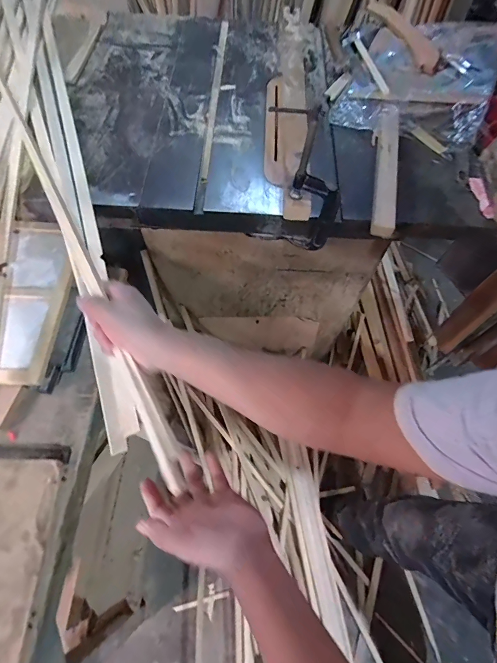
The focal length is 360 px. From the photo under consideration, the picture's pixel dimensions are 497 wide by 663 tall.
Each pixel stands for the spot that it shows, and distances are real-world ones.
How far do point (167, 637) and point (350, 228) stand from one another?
4.157ft

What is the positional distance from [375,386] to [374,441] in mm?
57

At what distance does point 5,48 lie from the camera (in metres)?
0.879

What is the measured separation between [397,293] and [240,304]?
75.7 cm

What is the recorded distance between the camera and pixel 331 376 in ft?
1.315

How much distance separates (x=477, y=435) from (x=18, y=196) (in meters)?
0.833

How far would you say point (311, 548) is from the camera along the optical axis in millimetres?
1079

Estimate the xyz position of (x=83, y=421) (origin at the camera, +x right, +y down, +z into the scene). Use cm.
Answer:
(-28.2, 15.3, 61.0)

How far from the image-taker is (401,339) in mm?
1346

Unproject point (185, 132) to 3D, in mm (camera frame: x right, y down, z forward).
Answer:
(-140, -442, 792)

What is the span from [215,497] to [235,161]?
636 millimetres

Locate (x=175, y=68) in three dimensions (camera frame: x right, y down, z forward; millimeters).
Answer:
(-188, -677, 919)

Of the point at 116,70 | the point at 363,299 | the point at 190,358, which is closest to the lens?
the point at 190,358

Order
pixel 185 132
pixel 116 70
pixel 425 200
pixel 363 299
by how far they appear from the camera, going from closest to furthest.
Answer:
pixel 425 200
pixel 185 132
pixel 116 70
pixel 363 299

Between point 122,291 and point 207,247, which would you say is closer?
point 122,291

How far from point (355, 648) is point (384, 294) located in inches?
45.47

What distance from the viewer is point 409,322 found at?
56.00 inches

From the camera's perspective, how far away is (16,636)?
44.7 cm

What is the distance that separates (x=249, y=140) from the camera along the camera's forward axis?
0.788 meters

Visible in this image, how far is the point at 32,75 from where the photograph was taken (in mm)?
832

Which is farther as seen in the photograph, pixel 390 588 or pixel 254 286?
pixel 390 588

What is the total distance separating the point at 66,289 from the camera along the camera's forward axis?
650 millimetres

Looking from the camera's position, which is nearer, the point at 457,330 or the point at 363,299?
the point at 457,330
